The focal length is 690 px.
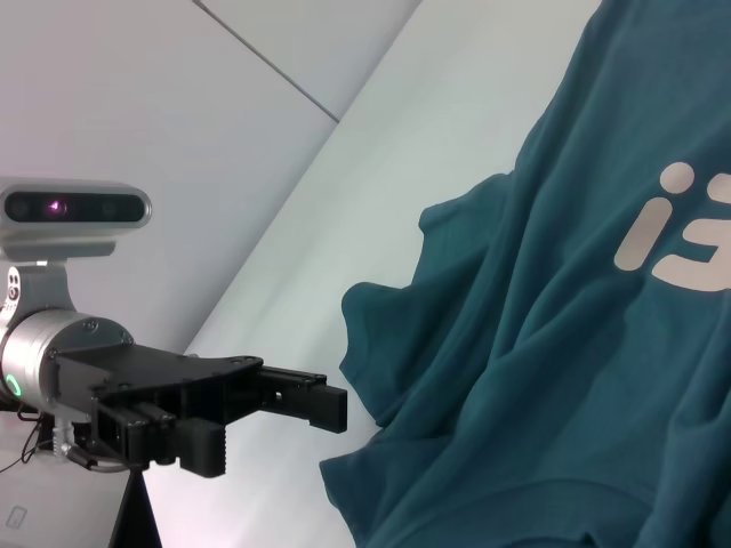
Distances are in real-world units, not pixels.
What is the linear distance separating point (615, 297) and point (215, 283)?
23.30 inches

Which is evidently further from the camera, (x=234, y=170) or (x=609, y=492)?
(x=234, y=170)

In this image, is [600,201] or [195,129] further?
[195,129]

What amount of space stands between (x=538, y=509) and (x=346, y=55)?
25.65 inches

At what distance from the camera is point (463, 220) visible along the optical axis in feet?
1.505

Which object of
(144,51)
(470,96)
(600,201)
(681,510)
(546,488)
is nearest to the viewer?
(681,510)

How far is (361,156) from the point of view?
693mm

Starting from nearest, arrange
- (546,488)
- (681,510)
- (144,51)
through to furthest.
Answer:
1. (681,510)
2. (546,488)
3. (144,51)

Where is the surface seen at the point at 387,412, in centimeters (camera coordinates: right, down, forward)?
(0.9, 7.5, 38.3)

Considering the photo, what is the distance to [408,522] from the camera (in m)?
0.333

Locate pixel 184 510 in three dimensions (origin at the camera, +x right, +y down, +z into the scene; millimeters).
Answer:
(-154, 192, 571)

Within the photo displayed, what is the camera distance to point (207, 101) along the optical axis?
0.767m

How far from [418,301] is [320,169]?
39.6 cm

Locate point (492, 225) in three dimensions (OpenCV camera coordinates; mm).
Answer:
(74, -32, 426)

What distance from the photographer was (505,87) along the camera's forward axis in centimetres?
52.8

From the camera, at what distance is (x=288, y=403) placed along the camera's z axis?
324mm

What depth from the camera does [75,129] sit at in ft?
2.364

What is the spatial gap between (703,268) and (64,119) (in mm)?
642

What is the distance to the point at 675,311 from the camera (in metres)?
0.283

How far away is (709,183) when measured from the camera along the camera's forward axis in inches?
11.97

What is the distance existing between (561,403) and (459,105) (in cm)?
34.2

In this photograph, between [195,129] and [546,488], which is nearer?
[546,488]

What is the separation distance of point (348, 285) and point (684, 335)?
0.316 m
